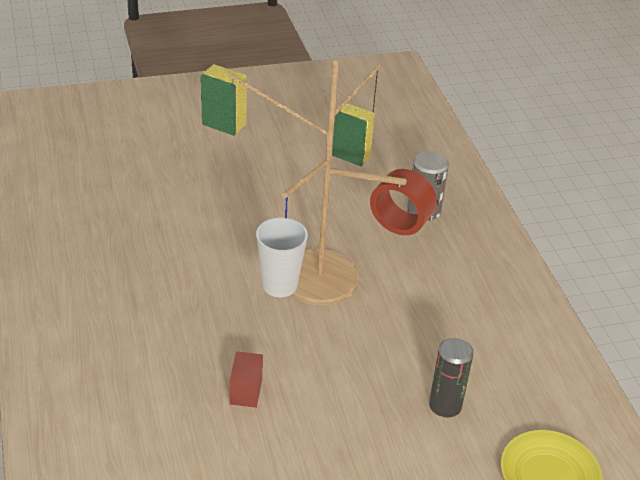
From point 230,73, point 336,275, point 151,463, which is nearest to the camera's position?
point 151,463

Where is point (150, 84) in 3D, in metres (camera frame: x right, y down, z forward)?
(-0.366, -0.336, 2.396)

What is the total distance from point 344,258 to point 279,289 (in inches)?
11.50

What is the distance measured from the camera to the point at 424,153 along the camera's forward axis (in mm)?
2058

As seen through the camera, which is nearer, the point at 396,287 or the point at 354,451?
the point at 354,451

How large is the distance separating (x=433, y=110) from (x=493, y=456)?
3.011 ft

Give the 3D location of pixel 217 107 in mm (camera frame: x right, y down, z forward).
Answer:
(-170, -220, 1842)

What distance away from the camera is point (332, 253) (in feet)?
6.556

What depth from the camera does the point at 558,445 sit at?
1700mm

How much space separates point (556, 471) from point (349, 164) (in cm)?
80.0

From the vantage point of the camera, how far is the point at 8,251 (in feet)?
6.486

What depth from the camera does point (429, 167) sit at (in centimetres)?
202.7

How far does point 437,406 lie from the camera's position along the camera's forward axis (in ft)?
5.678

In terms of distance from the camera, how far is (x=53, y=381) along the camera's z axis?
1.757 metres

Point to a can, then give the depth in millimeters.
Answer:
(450, 377), 1678 millimeters

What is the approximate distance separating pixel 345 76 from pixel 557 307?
792mm

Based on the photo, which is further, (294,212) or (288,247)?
(294,212)

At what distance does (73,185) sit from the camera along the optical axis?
2125 millimetres
